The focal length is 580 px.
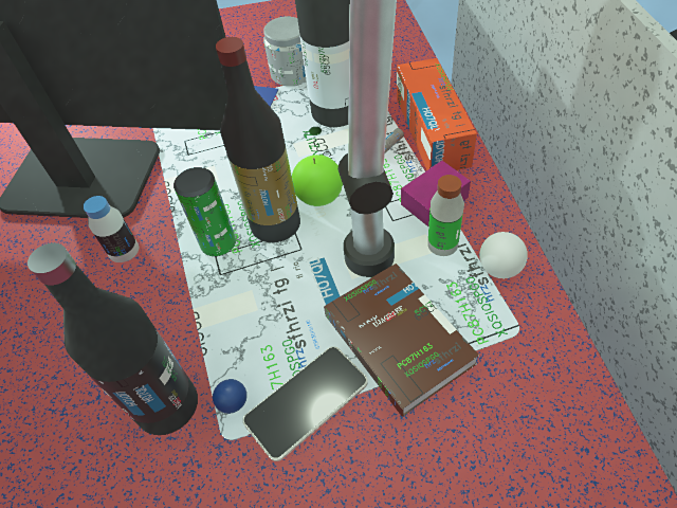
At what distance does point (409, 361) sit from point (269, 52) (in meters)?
0.621

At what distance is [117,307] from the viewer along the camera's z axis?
1.772 ft

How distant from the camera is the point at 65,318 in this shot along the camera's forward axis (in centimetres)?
52.5

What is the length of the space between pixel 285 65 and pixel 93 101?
0.343m

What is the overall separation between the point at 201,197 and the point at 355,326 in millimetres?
255

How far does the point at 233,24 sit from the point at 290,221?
0.591 m

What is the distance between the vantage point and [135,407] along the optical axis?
624 mm

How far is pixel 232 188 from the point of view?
0.921 m

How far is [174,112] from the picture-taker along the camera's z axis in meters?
0.816

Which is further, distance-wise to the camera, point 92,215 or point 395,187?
point 395,187

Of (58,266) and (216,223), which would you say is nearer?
(58,266)

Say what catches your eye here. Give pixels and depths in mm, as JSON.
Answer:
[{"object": "phone", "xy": [304, 403], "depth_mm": 688}, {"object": "book", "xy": [400, 338], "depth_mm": 711}, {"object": "bottle", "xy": [116, 345], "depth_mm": 540}]

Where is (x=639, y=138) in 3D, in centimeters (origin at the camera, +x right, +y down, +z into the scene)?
(42.5, -16.4, 78.9)

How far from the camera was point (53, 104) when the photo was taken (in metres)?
0.834

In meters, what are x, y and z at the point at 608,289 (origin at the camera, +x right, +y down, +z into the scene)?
(0.463, 0.061, 0.961)

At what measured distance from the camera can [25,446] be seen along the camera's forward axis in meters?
0.697

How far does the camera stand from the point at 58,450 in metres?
0.691

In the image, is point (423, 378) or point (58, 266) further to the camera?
point (423, 378)
